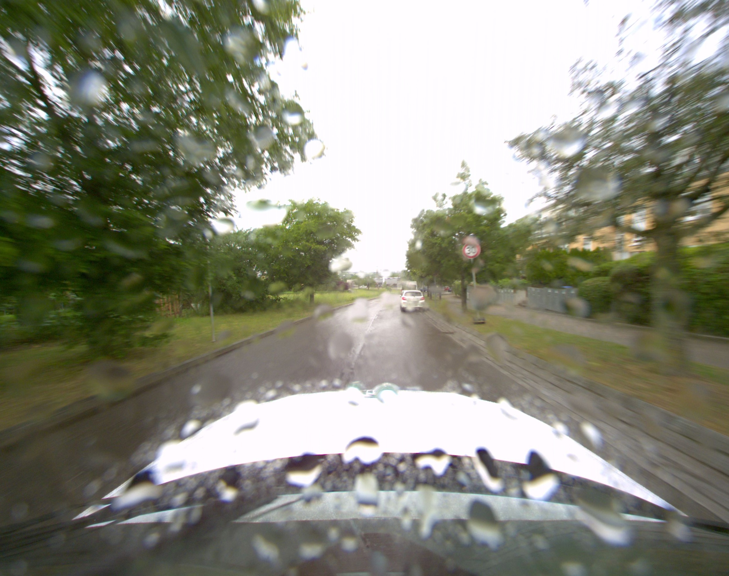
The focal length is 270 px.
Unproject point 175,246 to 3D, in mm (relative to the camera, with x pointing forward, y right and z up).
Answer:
(4998, -3559, 716)

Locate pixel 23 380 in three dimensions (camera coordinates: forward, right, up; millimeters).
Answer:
(4327, -5487, -1478)

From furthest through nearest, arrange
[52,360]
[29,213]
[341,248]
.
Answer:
[341,248] → [52,360] → [29,213]

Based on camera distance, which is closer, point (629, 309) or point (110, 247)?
point (110, 247)

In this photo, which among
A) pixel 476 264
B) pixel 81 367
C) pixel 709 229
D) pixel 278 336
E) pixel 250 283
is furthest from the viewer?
pixel 250 283

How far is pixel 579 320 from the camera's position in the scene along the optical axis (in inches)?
423

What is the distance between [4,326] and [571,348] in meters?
13.7

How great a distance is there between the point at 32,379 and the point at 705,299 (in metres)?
14.4

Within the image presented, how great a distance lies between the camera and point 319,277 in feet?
66.2

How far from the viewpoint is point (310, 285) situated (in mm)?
20684

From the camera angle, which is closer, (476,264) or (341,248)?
(476,264)

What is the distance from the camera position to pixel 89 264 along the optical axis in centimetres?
376

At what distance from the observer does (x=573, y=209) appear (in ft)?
17.4

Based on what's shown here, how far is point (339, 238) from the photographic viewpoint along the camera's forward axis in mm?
19176

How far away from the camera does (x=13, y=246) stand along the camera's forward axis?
2.92 meters

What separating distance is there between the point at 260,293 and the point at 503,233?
14.5 meters

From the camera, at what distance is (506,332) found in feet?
24.5

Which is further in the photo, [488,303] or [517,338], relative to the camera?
[488,303]

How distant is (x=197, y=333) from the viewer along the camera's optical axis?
8.81m

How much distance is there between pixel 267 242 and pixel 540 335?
15.3 metres

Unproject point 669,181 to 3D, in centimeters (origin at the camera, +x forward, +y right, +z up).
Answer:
(380, 417, 143)

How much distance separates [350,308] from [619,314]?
16.0 m

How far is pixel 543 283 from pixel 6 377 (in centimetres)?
2353
